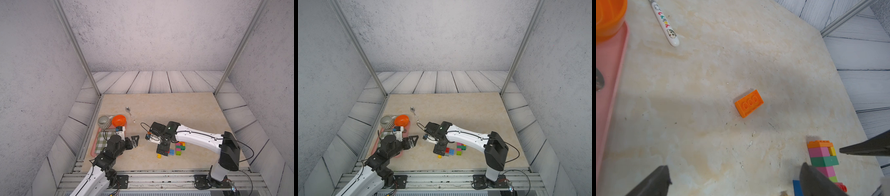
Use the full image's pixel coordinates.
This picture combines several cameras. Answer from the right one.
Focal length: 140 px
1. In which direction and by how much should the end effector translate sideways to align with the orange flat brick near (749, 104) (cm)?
Probably 3.5 centimetres right.
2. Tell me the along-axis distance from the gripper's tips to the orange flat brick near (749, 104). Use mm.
Roughly 170 millimetres ahead of the tips.
